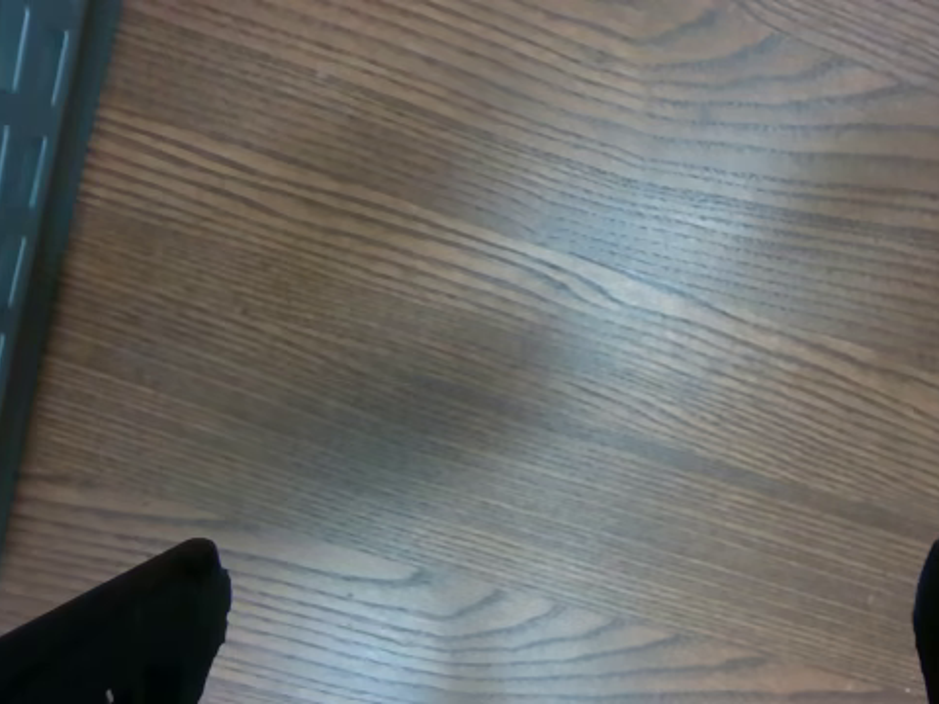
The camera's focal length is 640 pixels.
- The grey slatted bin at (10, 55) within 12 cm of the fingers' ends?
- no
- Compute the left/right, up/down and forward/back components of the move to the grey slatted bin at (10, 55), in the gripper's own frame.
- 16.0 cm left, 7.0 cm up, 13.9 cm forward
